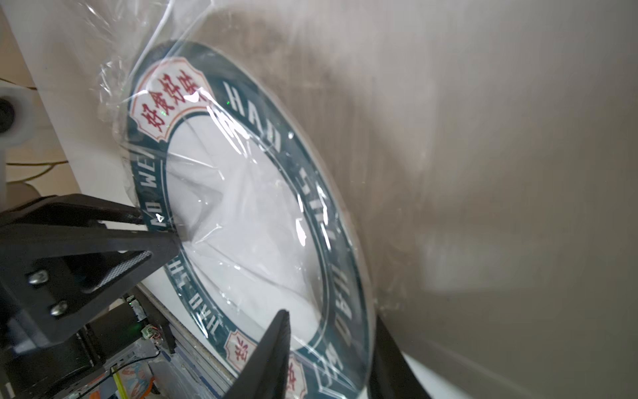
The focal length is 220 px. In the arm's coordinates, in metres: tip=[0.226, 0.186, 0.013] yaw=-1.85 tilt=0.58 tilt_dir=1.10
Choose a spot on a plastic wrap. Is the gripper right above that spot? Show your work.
Plastic wrap: pixel (231, 182)
Spot straight below the gripper: (323, 323)
Gap right in the picture ≈ -0.053 m
Gap up in the picture ≈ 0.049 m
Picture right, in the arm's axes = (cos(yaw), sin(yaw)) = (cos(-1.85), sin(-1.85)) = (-0.276, -0.961)
Picture up, in the arm's axes = (-sin(yaw), cos(yaw)) = (0.961, -0.276)
Move = gap right × picture right + gap up × picture up = -0.053 × (-0.276, -0.961) + 0.049 × (0.961, -0.276) = (0.062, 0.037) m
Goal = tip + move = (0.226, 0.186) + (0.062, 0.037) = (0.288, 0.223) m
Distance to move = √(0.062² + 0.037²) = 0.072 m
Lined up (within 0.02 m)? 0.072 ≥ 0.02, so no
